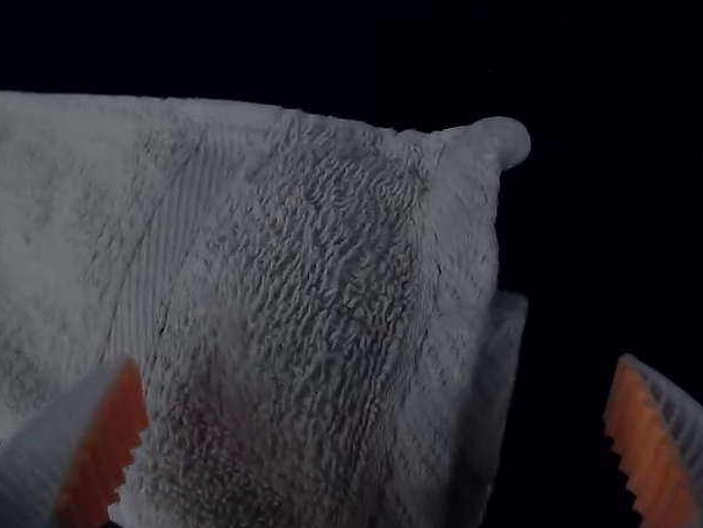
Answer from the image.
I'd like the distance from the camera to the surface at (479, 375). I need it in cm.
12.3 centimetres
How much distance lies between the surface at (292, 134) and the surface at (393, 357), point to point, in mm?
57 millimetres
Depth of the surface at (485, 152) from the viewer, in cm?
13.3 centimetres
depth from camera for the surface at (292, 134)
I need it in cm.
14.6 centimetres
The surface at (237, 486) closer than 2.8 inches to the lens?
no
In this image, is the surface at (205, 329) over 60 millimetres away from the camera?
yes
